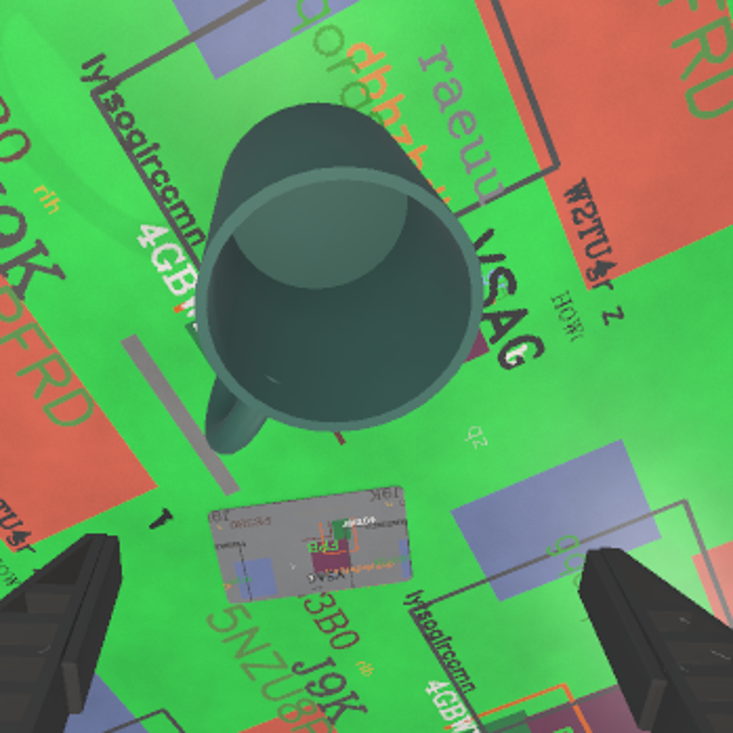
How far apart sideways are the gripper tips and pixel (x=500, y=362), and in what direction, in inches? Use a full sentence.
The lateral shift required before the jaws line up with pixel (x=500, y=362) is 2.8in to the right.
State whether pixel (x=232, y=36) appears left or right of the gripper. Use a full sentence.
Aligning the TCP with pixel (x=232, y=36) requires a shift to the left.
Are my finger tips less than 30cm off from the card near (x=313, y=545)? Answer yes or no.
yes
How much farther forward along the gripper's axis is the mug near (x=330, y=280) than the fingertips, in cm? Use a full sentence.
The along-axis distance from the fingertips to the mug near (x=330, y=280) works out to 16.1cm.
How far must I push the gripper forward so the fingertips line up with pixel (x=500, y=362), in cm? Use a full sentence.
Along where the gripper points, the separation between its tips and pixel (x=500, y=362) is 16.8cm.
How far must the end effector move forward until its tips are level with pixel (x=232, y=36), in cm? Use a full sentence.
Along where the gripper points, the separation between its tips and pixel (x=232, y=36) is 16.4cm.
